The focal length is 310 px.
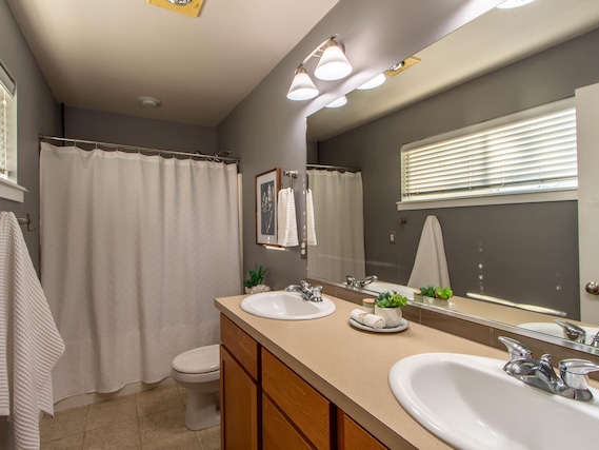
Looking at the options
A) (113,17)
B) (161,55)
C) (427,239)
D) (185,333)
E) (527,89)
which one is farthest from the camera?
(185,333)

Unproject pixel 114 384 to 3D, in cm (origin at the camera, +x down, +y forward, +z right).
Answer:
(121, 230, -141)

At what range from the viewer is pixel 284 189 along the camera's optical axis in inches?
80.0

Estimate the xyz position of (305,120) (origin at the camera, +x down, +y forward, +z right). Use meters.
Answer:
(-0.63, 1.88, 0.04)

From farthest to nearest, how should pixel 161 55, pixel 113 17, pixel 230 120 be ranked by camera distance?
pixel 230 120 → pixel 161 55 → pixel 113 17

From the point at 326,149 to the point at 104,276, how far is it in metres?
1.90

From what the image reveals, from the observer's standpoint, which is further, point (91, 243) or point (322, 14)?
point (91, 243)

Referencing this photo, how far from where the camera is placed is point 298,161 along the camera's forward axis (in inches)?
76.5

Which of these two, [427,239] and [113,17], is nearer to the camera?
[427,239]

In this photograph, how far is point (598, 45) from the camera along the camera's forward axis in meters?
0.81

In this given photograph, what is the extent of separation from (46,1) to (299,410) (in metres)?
2.18

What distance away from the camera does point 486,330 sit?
39.4 inches

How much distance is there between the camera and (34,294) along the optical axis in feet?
4.20

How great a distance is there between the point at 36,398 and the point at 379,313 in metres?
1.42

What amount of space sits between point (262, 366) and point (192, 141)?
287 centimetres

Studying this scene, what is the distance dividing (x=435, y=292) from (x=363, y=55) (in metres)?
1.12

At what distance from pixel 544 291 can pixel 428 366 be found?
41cm

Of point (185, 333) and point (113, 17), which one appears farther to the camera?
point (185, 333)

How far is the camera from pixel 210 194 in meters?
2.73

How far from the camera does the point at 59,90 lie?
2.45 metres

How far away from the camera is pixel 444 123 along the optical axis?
46.6 inches

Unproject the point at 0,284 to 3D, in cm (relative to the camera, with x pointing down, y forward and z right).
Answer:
(23, 115, -115)

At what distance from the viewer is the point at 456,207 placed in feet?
3.77
